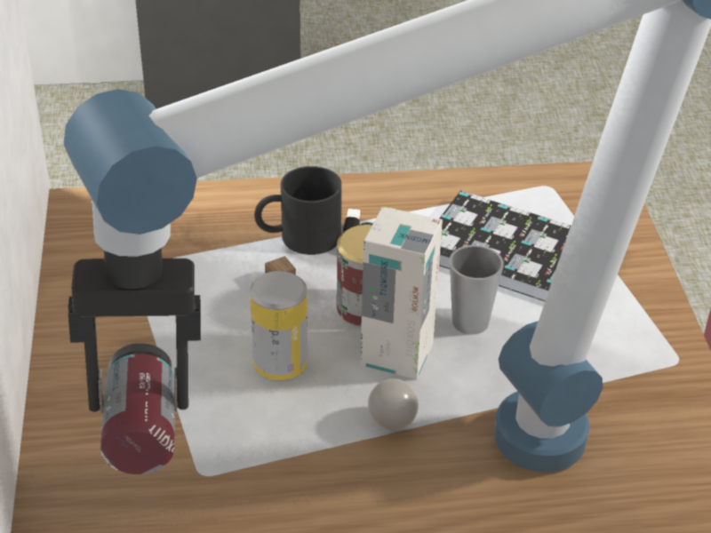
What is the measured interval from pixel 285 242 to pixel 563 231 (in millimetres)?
370

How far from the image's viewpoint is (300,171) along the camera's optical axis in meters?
1.762

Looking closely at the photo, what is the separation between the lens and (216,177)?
3443mm

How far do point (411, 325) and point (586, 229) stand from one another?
0.292 m

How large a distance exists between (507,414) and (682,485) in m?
0.206

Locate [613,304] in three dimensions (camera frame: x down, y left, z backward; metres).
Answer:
(0.048, -0.329, -1.693)

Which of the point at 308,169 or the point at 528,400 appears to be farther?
the point at 308,169

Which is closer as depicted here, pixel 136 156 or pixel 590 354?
pixel 136 156

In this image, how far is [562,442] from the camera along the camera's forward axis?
1.463 metres

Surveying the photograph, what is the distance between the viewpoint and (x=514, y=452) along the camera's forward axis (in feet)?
4.822

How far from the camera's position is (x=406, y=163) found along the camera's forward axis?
3502 millimetres

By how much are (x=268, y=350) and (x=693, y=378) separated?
1.671ft

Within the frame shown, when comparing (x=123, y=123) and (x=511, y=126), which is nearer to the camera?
(x=123, y=123)

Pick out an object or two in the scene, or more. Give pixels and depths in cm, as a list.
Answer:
- mug (307, 218): 171.9 cm
- jar (139, 409): 114.6 cm

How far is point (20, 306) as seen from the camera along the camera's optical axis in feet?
5.093

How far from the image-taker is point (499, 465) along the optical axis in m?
1.482

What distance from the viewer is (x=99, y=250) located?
5.771ft

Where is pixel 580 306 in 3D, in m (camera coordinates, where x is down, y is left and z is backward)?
(0.041, -0.230, -1.356)
